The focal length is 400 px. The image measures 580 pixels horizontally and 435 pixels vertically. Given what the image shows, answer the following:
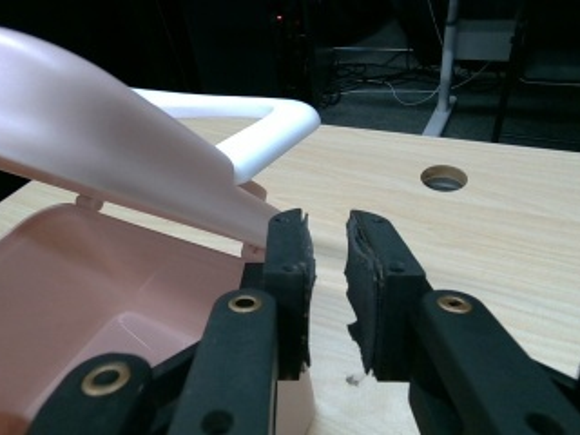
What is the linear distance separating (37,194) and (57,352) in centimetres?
31.1

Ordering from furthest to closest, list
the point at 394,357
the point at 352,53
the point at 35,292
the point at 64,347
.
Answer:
the point at 352,53
the point at 64,347
the point at 35,292
the point at 394,357

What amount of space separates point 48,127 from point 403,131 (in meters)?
1.694

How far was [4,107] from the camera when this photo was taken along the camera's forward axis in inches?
3.42

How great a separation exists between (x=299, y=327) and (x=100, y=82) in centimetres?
7.7

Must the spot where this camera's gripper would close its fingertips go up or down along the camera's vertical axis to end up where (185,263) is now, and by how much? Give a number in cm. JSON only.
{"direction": "down", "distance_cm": 2.3}

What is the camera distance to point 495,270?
33.6cm

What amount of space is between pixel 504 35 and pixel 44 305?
1.608m

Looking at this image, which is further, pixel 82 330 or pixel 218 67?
pixel 218 67

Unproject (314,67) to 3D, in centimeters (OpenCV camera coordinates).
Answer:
(11.3, -68.7, 180.7)

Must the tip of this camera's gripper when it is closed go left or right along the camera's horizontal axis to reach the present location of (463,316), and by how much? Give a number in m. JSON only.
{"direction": "right", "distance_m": 0.017}

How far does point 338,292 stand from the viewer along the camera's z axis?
1.131 ft

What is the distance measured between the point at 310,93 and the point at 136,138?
1.835 meters

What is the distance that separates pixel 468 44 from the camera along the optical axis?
1470mm

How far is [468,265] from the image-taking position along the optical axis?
1.129 feet

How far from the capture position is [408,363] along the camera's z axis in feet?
0.221

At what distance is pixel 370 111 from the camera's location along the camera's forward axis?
182.5cm

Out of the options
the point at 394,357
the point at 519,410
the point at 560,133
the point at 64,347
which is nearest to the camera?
the point at 519,410

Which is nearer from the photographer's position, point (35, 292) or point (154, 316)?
point (35, 292)

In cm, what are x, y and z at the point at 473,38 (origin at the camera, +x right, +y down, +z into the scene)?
(68.1, -66.1, 144.6)

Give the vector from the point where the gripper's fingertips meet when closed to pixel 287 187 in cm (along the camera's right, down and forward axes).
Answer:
(-1.2, -4.2, 35.6)

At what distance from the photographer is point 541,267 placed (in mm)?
332

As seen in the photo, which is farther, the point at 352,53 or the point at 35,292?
the point at 352,53

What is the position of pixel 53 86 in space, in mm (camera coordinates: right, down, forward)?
(-55, -31, 91)

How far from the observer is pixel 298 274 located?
75mm

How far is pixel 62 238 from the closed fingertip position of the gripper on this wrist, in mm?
255

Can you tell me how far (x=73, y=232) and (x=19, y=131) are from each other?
23.0 cm
